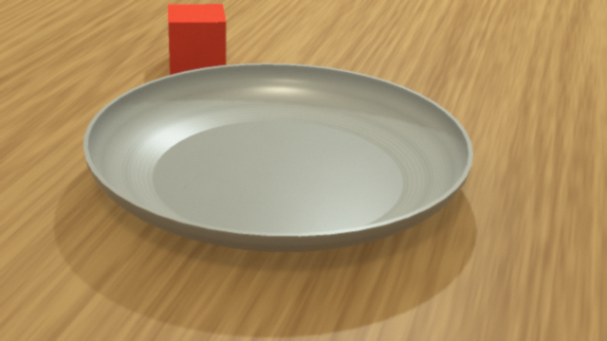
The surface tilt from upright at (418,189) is 70 degrees.
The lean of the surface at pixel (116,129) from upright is 48 degrees.
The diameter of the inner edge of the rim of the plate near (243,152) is 16 centimetres.
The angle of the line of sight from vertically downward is 62 degrees.
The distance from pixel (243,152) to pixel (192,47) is 10 centimetres.
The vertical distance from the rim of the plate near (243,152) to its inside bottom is 2 centimetres.
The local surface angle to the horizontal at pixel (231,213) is 0 degrees.
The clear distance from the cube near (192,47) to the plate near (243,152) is 4 centimetres.
